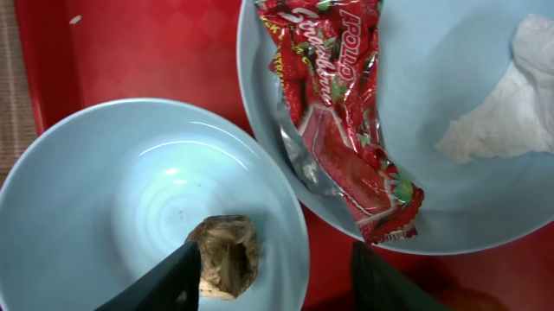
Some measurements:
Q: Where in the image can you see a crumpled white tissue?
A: <512, 103>
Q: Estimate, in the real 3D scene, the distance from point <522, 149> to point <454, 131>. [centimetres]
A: about 3.8 centimetres
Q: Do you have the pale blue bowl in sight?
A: yep
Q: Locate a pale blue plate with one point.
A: <450, 190>
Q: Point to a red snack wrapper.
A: <347, 121>
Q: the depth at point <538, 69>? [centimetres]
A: about 14.1 centimetres
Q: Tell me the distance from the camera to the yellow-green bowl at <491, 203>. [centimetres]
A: no yellow-green bowl in this image
